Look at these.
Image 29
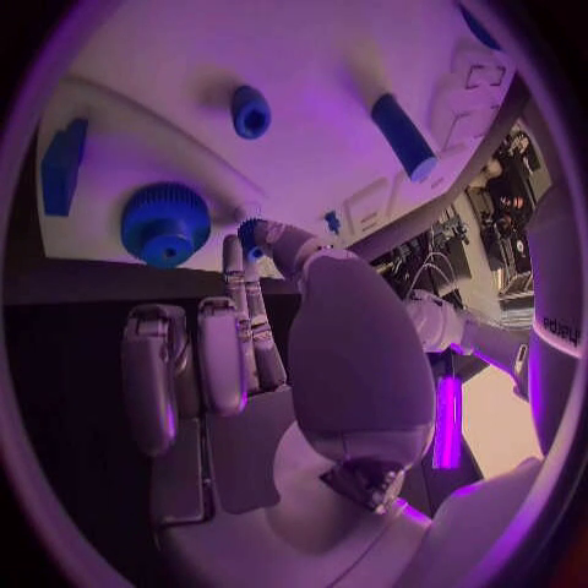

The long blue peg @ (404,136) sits 2.2 inches from the camera.
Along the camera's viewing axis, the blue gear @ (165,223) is 3.1 inches out.
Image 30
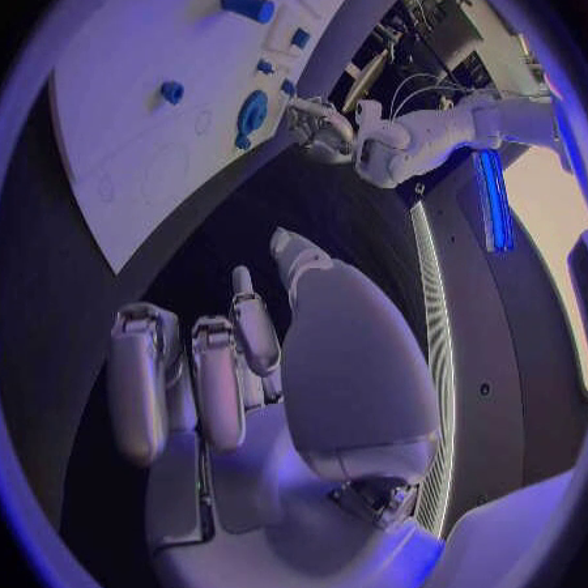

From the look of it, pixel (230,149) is 9.6 inches from the camera.
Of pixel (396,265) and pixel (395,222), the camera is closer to pixel (396,265).
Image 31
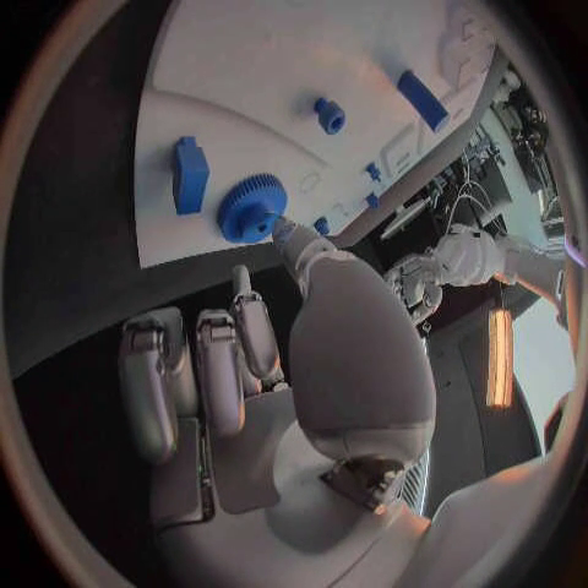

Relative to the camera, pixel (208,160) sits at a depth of 3.1 inches.
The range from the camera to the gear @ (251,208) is 4.7 inches.
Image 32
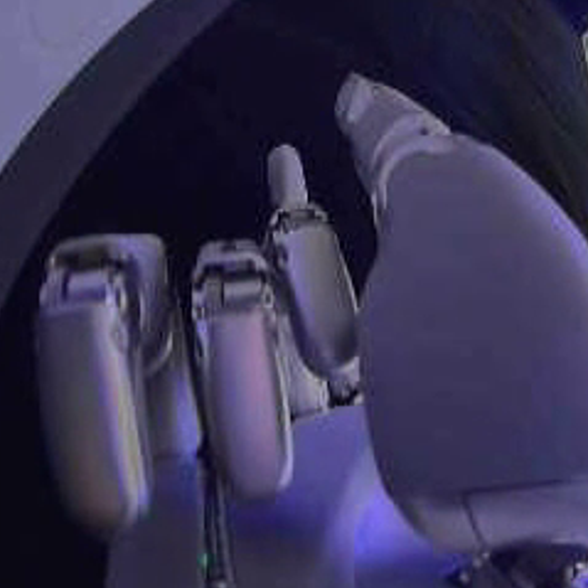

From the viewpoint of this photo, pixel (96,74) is 8.9 inches away.
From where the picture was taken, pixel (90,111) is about 9.6 inches away.
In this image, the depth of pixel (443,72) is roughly 38.2 inches.
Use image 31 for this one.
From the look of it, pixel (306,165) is 5.2 inches from the camera.
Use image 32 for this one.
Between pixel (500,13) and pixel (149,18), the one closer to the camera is pixel (149,18).
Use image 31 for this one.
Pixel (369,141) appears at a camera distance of 5.2 inches.
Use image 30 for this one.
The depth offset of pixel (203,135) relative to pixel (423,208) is -85.2 inches.
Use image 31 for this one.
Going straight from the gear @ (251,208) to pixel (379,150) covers 6.8 inches.
